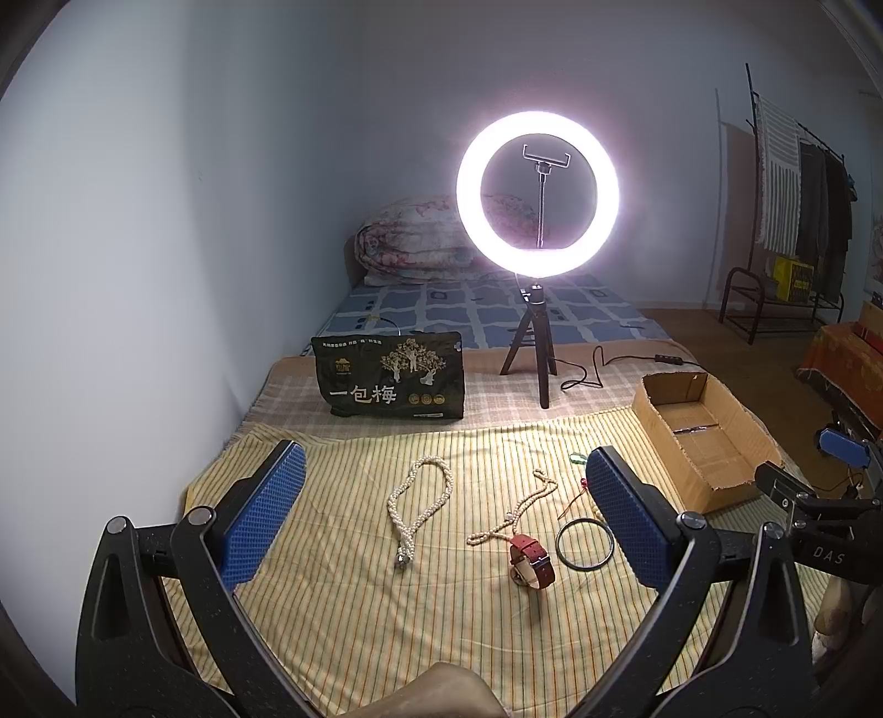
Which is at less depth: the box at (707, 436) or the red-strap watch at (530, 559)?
The red-strap watch
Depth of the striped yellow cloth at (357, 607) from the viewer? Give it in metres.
0.261 metres
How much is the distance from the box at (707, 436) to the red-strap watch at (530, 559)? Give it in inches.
15.4 inches
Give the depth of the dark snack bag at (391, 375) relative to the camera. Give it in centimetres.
52.3 centimetres
